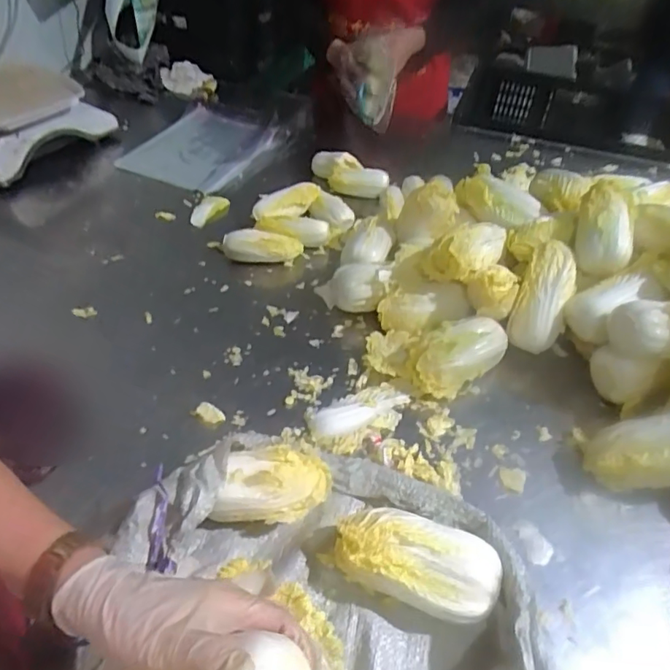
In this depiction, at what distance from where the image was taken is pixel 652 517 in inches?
22.33

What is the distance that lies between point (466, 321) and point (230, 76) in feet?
3.125

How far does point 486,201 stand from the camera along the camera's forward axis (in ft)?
2.746

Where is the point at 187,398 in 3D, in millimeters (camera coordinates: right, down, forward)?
(-185, 80, 660)

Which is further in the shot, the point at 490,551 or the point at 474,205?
the point at 474,205

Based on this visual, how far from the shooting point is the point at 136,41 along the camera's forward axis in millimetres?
1192

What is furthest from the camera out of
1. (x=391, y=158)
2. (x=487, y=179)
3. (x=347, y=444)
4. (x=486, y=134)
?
(x=391, y=158)

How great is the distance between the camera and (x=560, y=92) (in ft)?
5.234

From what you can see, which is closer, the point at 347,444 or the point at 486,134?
the point at 347,444

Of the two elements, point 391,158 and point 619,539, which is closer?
point 619,539

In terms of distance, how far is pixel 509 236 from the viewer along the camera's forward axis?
75.9cm

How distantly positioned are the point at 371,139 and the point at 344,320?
2.541 ft

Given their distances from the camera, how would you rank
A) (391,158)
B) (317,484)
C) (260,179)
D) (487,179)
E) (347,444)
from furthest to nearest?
1. (391,158)
2. (260,179)
3. (487,179)
4. (347,444)
5. (317,484)

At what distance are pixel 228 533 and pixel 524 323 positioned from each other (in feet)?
1.464

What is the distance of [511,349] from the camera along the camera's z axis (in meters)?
0.760

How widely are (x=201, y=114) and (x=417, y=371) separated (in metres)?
0.839

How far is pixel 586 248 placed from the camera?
685 mm

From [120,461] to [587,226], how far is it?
2.123ft

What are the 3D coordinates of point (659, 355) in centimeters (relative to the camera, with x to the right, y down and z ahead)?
(37.3, 2.4, 60.4)

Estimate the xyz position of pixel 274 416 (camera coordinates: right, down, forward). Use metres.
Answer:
(-0.074, 0.099, 0.641)

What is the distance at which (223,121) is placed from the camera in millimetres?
1163

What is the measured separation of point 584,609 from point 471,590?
137mm

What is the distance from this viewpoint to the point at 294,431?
0.622 metres
